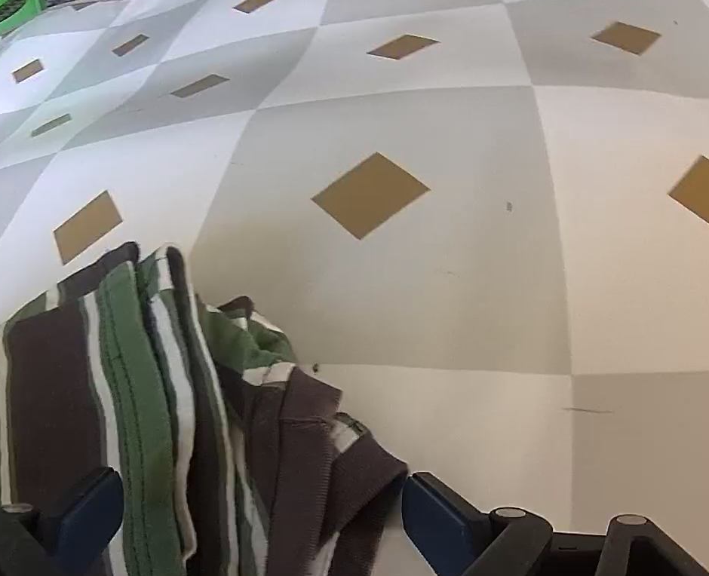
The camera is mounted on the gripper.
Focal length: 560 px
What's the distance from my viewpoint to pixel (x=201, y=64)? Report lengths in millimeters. 482 mm.
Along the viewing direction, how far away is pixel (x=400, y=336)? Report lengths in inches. Depth: 8 in.
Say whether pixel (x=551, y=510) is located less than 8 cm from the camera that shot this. no
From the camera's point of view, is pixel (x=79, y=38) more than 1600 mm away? no
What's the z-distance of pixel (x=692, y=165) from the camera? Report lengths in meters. Estimated at 0.24 m.
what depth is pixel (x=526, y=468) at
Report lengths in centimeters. I'd say 16 cm.
